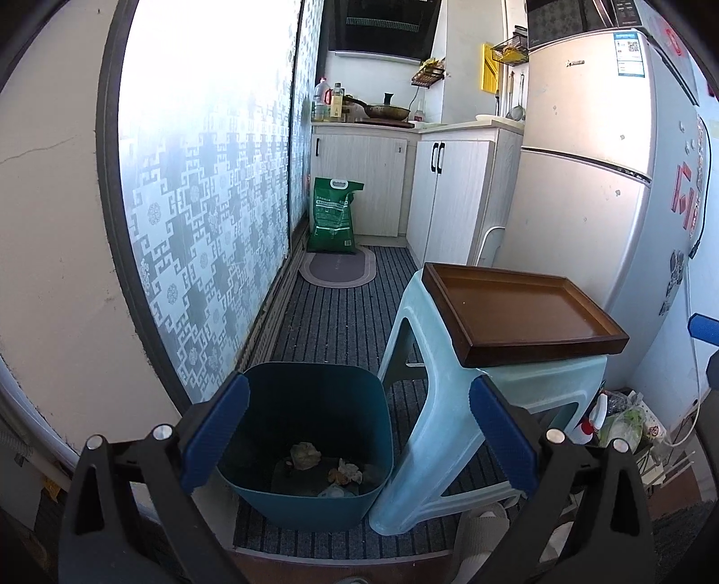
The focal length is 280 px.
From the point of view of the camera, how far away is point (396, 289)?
1.225 metres

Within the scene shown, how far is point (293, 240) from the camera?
132.5cm

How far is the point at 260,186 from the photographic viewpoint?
2.256ft

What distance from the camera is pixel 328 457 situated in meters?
0.538

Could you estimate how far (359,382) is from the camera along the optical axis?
42.9 centimetres

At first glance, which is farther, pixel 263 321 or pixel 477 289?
pixel 263 321

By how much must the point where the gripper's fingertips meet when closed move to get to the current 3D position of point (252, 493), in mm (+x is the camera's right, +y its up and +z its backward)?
(-114, -180, -100)

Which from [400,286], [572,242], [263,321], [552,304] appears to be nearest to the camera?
[552,304]

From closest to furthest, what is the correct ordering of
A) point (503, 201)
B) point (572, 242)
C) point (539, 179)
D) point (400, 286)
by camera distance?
point (572, 242) → point (539, 179) → point (503, 201) → point (400, 286)

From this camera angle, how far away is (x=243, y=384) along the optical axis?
0.103 m

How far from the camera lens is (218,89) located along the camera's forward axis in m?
0.338

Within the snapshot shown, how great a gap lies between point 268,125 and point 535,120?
716 mm

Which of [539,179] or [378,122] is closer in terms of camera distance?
[539,179]

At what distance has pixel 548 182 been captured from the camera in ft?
1.506

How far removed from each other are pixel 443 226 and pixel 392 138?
0.706 metres

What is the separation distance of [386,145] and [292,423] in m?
1.410

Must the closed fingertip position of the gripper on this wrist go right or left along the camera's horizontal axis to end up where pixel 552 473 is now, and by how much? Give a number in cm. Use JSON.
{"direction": "right", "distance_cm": 5.2}

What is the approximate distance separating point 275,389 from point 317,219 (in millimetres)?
1167

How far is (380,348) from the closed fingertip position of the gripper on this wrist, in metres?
0.769

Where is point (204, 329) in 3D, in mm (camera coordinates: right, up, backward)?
(-268, -57, -431)

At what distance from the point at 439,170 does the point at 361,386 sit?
0.929 metres

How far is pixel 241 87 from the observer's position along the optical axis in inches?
16.62

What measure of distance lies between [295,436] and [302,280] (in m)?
0.820

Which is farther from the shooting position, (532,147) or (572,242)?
(532,147)

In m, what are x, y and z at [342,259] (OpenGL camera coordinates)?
(-0.074, 0.200, -1.465)

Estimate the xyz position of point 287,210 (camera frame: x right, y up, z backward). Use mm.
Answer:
(-282, 353, -1062)

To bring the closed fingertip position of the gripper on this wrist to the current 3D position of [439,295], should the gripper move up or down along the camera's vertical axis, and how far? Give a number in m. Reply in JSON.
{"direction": "up", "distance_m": 0.037}
